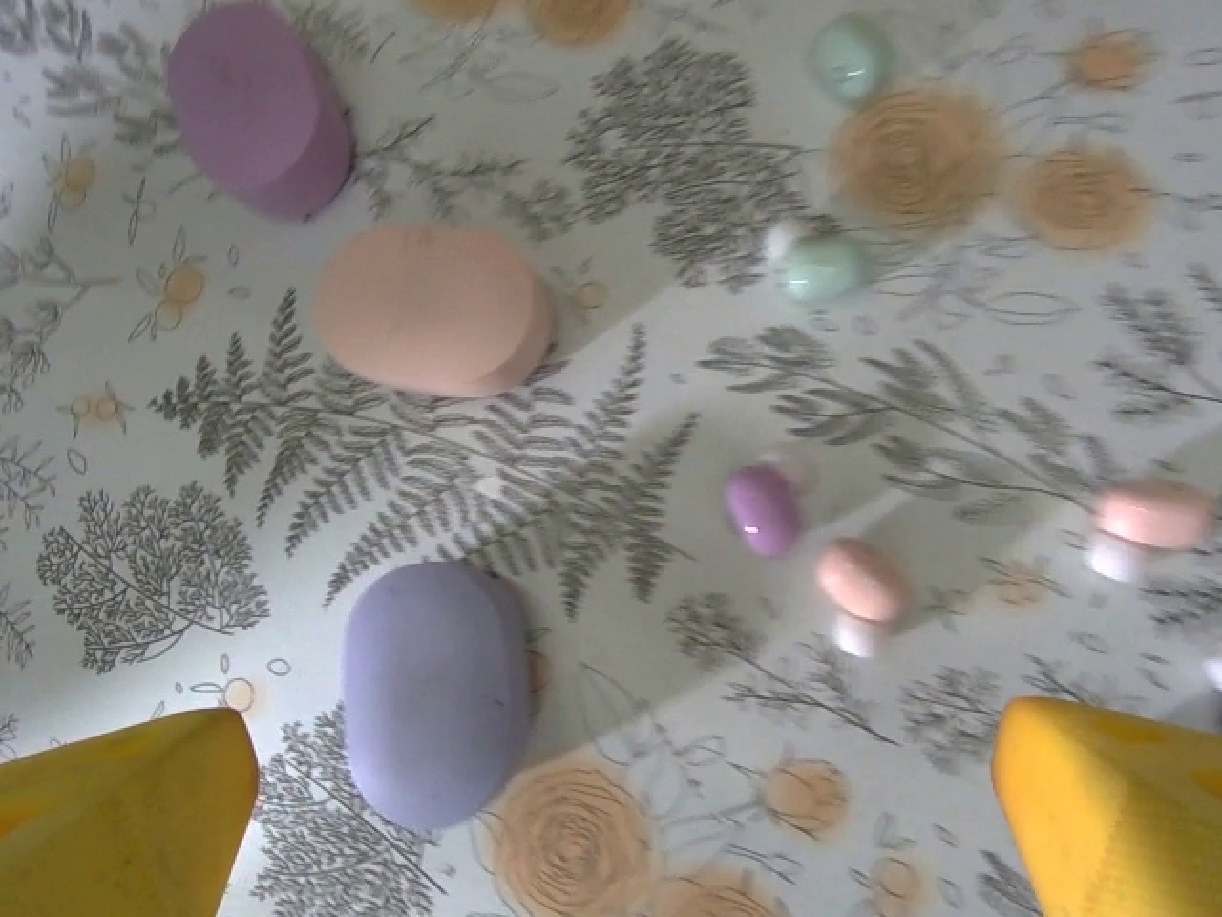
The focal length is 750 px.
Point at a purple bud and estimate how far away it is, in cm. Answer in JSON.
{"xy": [764, 507], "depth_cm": 17.3}
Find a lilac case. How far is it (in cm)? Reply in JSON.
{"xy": [436, 692], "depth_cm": 16.6}
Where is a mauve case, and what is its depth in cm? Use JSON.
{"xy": [260, 106], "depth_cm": 19.9}
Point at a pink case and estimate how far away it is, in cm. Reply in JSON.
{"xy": [434, 308], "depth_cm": 18.1}
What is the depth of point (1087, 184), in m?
0.186
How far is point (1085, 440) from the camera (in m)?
0.177
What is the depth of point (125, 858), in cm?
7.1
